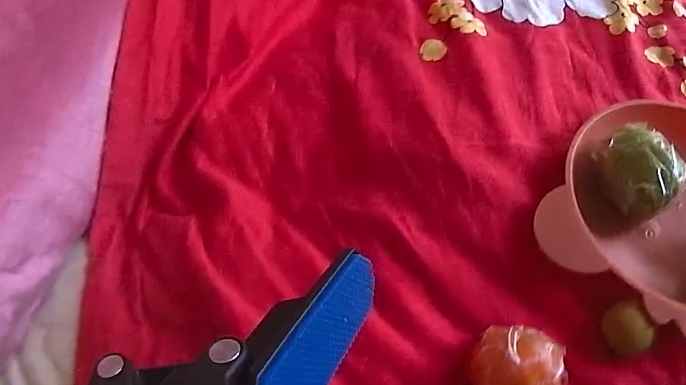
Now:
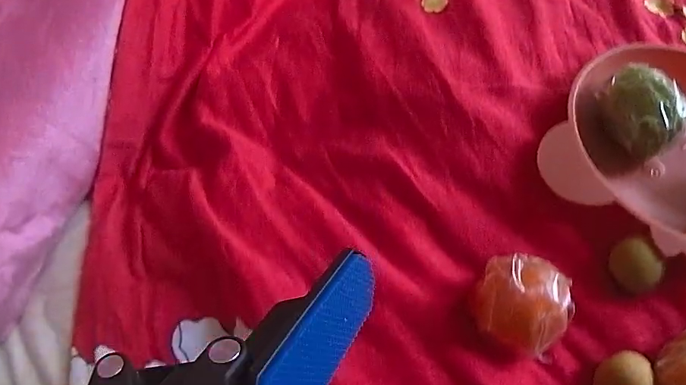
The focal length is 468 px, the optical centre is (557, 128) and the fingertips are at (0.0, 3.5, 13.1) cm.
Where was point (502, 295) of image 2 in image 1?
[499, 367]
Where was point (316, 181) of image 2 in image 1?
[314, 236]
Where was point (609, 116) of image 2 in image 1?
[606, 179]
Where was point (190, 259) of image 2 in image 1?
[189, 310]
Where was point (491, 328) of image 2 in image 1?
out of view
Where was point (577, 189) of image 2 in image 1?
[572, 256]
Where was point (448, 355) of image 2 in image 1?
out of view
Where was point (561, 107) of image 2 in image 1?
[558, 169]
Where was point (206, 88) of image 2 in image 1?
[203, 132]
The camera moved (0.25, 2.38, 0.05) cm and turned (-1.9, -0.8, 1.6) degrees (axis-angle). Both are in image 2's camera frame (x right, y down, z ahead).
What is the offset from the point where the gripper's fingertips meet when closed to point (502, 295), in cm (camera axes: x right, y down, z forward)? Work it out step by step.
Same point in image 1: (499, 367)
Lens distortion: too large to triangulate
Depth by eye ≈ 16.1 cm
Right of the camera ≈ -2.0 cm
Down from the camera ≈ 6.0 cm
Offset = (right, down, depth) - fingertips = (-2.0, 6.0, 16.1) - (0.0, 3.5, 13.1) = (-2.0, 2.5, 3.0) cm
Between the fingers? no
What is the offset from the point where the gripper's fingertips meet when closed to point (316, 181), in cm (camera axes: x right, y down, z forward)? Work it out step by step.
Same point in image 1: (314, 236)
Lens distortion: too large to triangulate
Depth by eye ≈ 20.4 cm
Right of the camera ≈ -11.6 cm
Down from the camera ≈ 2.6 cm
Offset = (right, down, depth) - fingertips = (-11.6, 2.6, 20.4) - (0.0, 3.5, 13.1) = (-11.6, -0.9, 7.3) cm
Between the fingers? no
